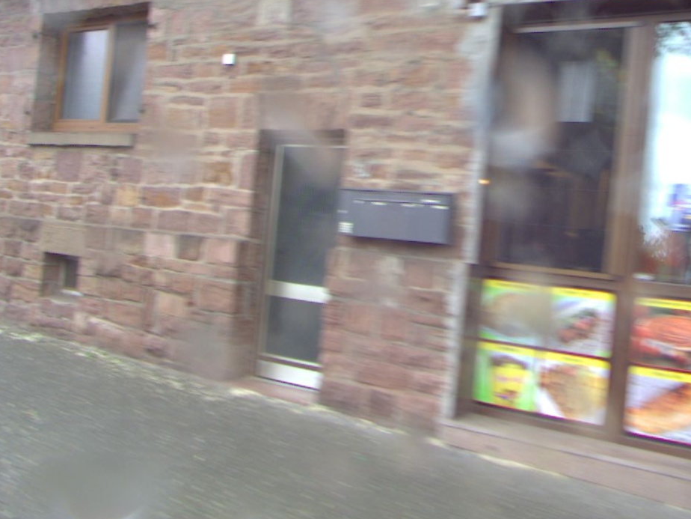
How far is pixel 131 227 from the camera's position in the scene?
7303 millimetres

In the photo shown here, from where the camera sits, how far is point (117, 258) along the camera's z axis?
23.7 ft

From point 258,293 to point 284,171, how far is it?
3.64ft

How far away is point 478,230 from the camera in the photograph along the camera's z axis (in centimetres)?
513

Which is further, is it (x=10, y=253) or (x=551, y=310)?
(x=10, y=253)

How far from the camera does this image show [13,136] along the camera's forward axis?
338 inches

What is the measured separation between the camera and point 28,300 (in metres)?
8.04

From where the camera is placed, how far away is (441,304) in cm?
514

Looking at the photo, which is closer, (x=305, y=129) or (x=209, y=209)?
(x=305, y=129)

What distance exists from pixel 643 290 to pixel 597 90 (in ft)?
4.42

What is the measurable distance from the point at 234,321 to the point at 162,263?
935 mm

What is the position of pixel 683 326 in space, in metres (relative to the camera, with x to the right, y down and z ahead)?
(2.15, 0.41, 4.44)

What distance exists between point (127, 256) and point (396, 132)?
2.99m

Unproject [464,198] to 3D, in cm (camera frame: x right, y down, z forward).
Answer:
(85, -42, 519)

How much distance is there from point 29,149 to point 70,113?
23.4 inches

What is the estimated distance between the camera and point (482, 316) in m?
5.27

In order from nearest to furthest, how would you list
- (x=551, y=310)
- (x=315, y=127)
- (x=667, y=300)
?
(x=667, y=300)
(x=551, y=310)
(x=315, y=127)

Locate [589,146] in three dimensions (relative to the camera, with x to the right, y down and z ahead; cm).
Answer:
(164, -73, 479)

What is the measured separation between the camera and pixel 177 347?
6.72m

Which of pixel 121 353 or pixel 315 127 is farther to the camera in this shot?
pixel 121 353

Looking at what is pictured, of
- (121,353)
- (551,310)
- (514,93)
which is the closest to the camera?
(551,310)

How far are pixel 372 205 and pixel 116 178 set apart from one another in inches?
123

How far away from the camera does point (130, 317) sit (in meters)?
7.11
